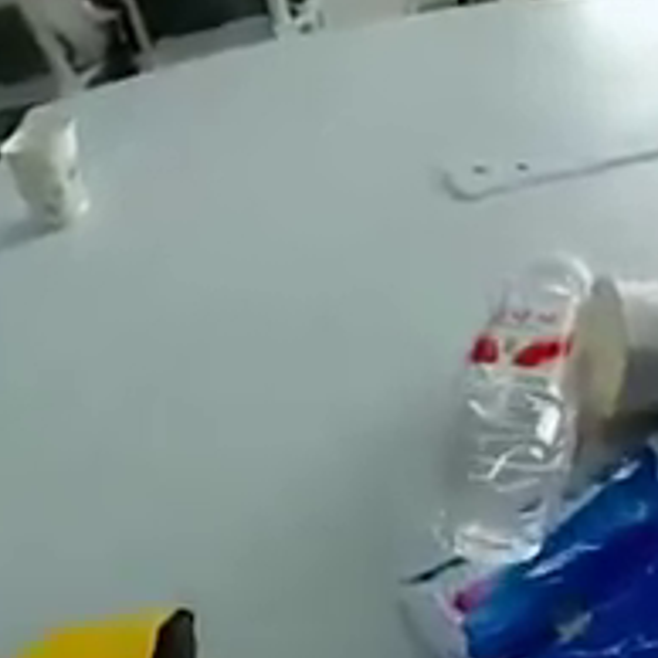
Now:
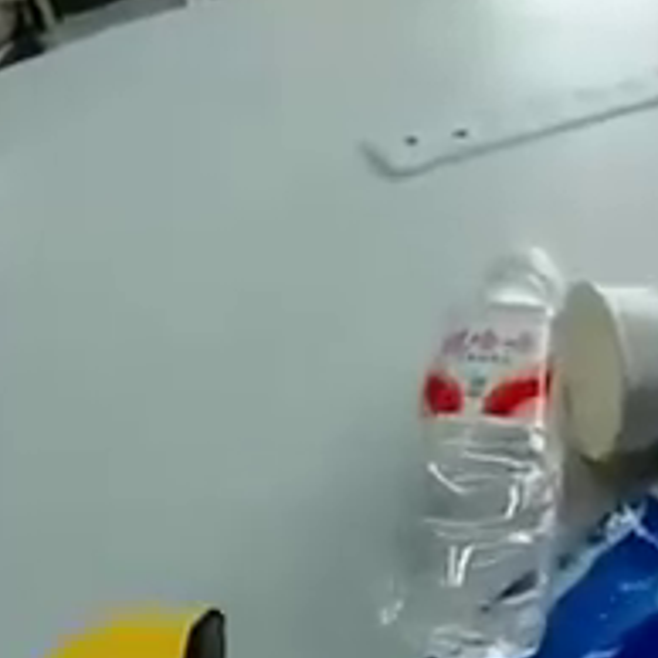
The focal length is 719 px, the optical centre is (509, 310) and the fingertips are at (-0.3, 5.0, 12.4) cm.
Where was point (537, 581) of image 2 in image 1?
[546, 503]
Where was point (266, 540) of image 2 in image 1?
[330, 466]
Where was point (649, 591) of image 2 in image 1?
[632, 508]
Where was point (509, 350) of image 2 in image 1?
[541, 322]
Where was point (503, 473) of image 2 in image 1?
[527, 405]
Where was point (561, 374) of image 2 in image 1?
[579, 346]
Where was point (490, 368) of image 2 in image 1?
[523, 333]
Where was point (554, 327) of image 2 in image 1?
[578, 311]
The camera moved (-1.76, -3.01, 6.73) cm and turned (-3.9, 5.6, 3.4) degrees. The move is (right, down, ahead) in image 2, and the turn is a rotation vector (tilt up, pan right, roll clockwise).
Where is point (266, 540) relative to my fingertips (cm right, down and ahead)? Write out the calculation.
In image 1: (330, 466)
Lens distortion: too large to triangulate
Estimated depth: about 24.9 cm
Right of the camera: about -9.1 cm
Down from the camera: about 8.6 cm
Offset = (right, down, depth) - fingertips = (-9.1, 8.6, 24.9) - (-0.3, 5.0, 12.4) = (-8.8, 3.6, 12.5) cm
Between the fingers? no
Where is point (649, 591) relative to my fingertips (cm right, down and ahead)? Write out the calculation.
In image 1: (632, 508)
Lens distortion: too large to triangulate
Estimated depth: about 20.3 cm
Right of the camera: about 4.3 cm
Down from the camera: about 8.5 cm
Offset = (right, down, depth) - fingertips = (4.3, 8.5, 20.3) - (-0.3, 5.0, 12.4) = (4.6, 3.5, 7.9) cm
Between the fingers? no
